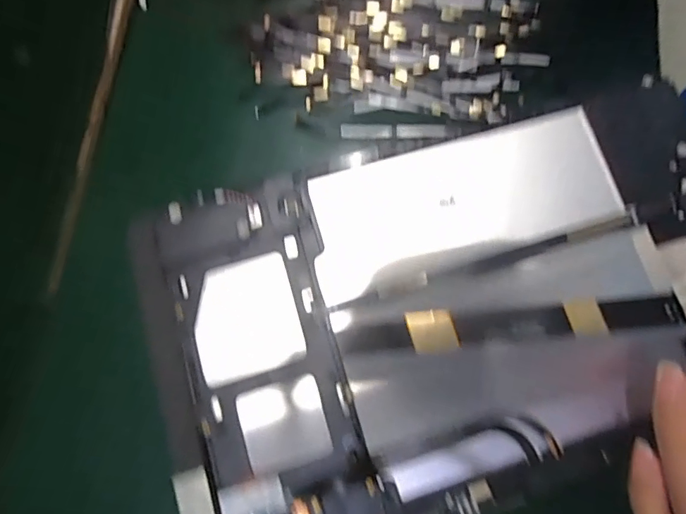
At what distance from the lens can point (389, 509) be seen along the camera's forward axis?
0.601ft

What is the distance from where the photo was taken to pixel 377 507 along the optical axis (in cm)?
18.3

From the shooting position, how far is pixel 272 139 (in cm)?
30.6

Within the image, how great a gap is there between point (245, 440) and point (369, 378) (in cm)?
5.3

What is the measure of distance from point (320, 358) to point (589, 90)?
239 millimetres

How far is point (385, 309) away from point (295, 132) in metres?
0.154

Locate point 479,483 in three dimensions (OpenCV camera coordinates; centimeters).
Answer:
(5.2, 8.6, 18.5)

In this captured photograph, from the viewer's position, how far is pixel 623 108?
20.9 cm

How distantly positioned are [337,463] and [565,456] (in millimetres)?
88

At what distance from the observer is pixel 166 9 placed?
0.334 metres

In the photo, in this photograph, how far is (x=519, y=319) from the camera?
0.640 feet

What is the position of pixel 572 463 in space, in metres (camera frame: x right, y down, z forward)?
(0.089, 0.079, 0.185)

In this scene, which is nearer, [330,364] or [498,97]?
[330,364]

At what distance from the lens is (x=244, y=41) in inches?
12.63

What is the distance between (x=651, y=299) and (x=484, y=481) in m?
0.102

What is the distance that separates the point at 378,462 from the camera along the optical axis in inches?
7.48

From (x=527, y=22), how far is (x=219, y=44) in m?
0.204

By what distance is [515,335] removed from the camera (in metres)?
0.194

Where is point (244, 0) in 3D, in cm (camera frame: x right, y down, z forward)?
(-6.6, -17.4, 32.9)

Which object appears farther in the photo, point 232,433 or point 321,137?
point 321,137

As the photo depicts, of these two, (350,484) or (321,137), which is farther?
(321,137)
